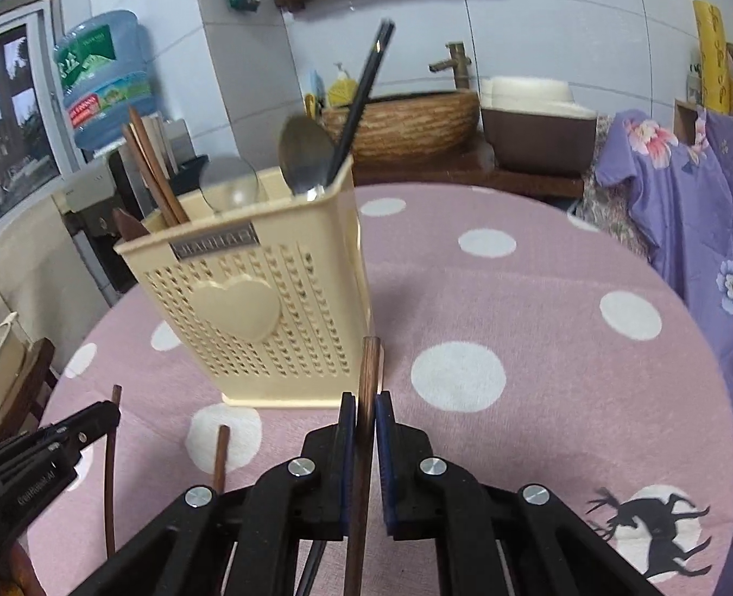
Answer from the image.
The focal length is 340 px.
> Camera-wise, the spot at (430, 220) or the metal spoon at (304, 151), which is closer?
metal spoon at (304, 151)
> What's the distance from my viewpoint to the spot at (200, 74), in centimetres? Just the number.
63.9
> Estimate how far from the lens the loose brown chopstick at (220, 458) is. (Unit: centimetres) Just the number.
20.3
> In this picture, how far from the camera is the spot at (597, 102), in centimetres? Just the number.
70.9
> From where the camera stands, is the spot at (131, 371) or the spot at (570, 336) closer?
spot at (570, 336)
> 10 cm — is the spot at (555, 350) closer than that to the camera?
No
